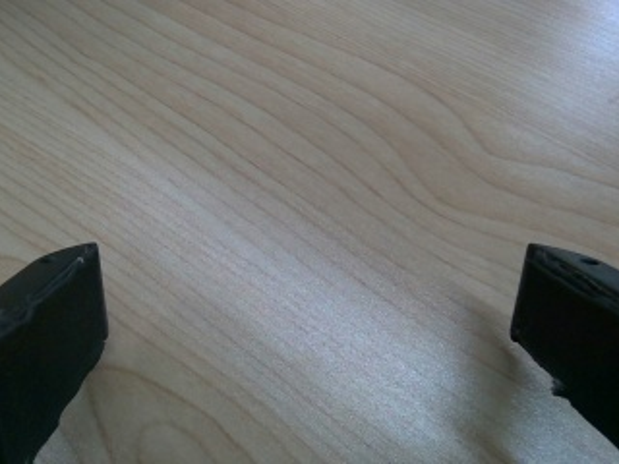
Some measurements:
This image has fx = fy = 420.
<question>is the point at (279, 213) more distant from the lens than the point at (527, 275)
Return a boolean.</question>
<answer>true</answer>
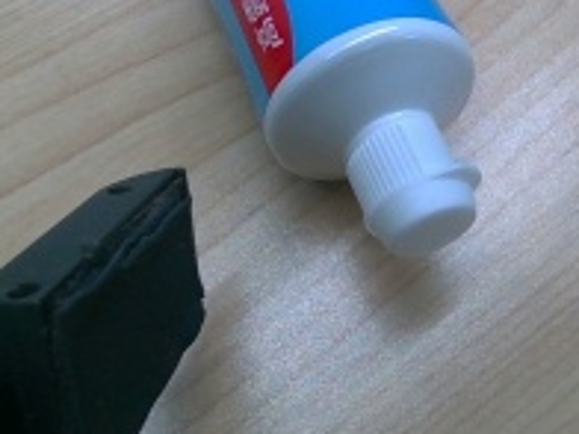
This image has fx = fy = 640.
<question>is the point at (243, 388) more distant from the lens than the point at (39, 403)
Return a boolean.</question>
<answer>true</answer>
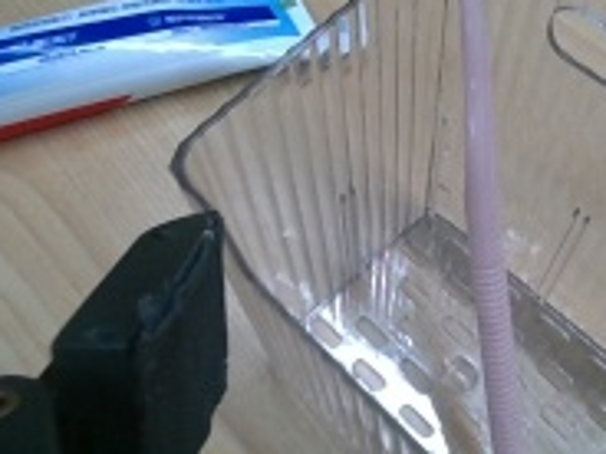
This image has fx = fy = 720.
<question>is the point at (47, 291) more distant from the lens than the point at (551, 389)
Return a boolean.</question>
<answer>true</answer>
